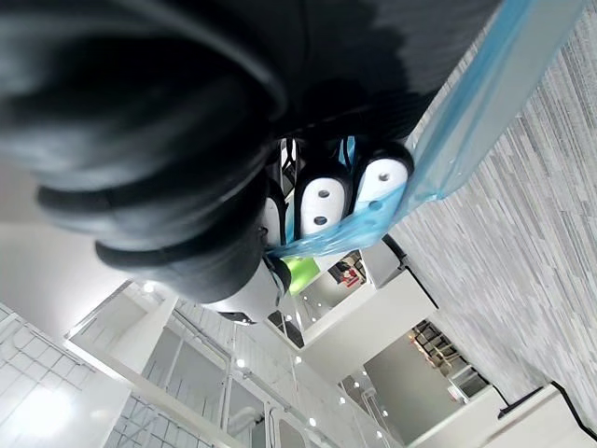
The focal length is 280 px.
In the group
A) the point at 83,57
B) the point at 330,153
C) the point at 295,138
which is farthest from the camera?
the point at 330,153

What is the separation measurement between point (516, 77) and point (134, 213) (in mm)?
110

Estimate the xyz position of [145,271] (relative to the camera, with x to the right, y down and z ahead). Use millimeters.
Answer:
(-32, 8, 64)

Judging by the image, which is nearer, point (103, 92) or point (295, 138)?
point (103, 92)

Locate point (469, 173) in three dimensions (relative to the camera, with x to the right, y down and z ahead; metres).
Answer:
(0.066, -0.023, 0.104)

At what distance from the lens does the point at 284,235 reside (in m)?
0.109

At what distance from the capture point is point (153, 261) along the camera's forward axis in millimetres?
62

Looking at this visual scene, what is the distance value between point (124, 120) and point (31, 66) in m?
0.016

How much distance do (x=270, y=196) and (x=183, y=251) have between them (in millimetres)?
40

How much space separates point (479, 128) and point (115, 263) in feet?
0.371

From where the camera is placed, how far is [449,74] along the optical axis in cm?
6.5

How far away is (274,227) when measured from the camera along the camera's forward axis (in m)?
0.103

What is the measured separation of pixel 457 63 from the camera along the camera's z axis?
6.3 cm

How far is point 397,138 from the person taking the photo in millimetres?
82

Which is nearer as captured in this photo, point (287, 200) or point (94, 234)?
point (94, 234)

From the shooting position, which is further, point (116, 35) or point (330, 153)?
point (330, 153)

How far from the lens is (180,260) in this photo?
0.206 ft

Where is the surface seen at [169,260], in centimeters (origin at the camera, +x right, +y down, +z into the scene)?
(-2.7, 0.6, 6.2)

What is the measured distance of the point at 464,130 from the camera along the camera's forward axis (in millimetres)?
90

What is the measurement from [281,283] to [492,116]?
93 millimetres

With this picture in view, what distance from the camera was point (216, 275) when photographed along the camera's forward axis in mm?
72

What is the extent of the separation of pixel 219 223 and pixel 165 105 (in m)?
0.026

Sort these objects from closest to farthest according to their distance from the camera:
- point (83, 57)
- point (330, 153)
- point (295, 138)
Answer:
1. point (83, 57)
2. point (295, 138)
3. point (330, 153)
